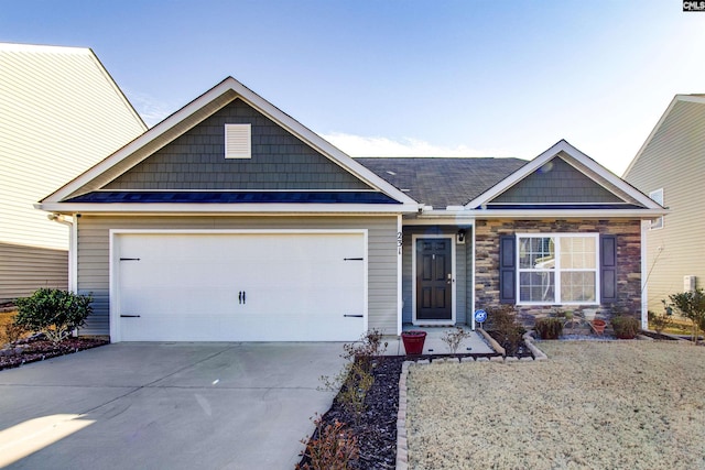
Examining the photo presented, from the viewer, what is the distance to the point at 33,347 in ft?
23.5

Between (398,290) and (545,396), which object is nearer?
(545,396)

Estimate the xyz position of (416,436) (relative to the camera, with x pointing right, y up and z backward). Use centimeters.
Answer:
(58, -180, -359)

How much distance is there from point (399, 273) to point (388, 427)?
4.02 meters

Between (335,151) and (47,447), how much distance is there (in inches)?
237

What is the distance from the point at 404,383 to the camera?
5070mm

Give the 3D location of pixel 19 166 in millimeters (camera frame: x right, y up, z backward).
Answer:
(-9352, 1917, -11297)

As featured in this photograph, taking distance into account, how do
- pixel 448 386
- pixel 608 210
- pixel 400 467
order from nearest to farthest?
1. pixel 400 467
2. pixel 448 386
3. pixel 608 210

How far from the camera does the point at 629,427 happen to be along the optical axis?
3.79m

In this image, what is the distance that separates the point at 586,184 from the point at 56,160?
48.8 ft

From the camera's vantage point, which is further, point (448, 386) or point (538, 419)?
point (448, 386)

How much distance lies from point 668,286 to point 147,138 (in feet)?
50.0

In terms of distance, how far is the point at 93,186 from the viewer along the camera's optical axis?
786 centimetres

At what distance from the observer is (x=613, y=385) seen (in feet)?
16.5

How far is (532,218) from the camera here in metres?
8.57

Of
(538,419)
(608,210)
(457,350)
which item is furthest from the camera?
(608,210)

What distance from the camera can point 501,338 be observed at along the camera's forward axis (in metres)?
7.55

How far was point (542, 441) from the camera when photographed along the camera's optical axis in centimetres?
350

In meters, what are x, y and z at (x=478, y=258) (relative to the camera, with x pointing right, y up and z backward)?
(2.70, -0.49, -8.61)

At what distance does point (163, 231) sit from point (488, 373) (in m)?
6.29

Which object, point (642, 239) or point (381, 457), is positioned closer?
point (381, 457)

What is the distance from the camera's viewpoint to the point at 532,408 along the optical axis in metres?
4.26

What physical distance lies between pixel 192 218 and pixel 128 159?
1.76m
